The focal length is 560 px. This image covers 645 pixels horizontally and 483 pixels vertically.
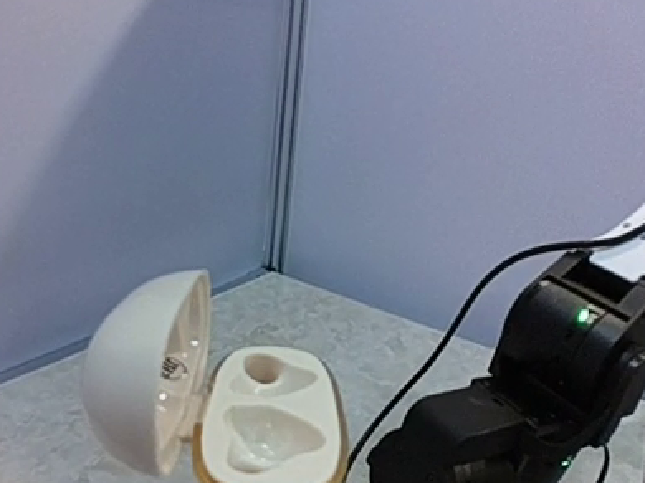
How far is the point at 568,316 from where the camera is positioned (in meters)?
0.28

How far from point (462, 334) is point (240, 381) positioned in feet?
2.99

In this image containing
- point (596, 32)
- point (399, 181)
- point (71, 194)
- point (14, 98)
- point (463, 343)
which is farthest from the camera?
point (399, 181)

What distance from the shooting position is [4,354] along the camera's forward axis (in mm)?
636

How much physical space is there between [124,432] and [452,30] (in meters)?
0.88

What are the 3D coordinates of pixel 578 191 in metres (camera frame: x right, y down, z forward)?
(0.390, -0.074, 0.798)

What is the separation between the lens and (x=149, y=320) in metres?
0.09

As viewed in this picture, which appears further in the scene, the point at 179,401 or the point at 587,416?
the point at 587,416

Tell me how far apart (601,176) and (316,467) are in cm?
82.6

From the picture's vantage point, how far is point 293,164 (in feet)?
3.48

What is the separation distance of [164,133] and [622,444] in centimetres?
76.7

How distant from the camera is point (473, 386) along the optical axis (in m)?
0.29

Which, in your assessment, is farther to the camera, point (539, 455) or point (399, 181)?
point (399, 181)

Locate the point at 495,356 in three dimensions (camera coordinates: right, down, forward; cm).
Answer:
(10.2, 6.7, 31.7)

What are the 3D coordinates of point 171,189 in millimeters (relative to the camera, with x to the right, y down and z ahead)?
(-230, -80, 835)

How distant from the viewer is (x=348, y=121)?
3.218 ft

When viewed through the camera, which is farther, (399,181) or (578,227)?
(399,181)

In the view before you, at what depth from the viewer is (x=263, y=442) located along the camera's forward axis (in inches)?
3.05

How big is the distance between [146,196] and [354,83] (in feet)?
1.35

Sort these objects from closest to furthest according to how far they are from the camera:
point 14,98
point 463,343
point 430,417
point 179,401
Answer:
point 179,401 < point 430,417 < point 14,98 < point 463,343

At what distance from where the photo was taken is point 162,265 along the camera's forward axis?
0.86 metres

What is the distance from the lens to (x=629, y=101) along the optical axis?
0.73m

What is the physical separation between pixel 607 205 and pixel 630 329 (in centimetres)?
59.9
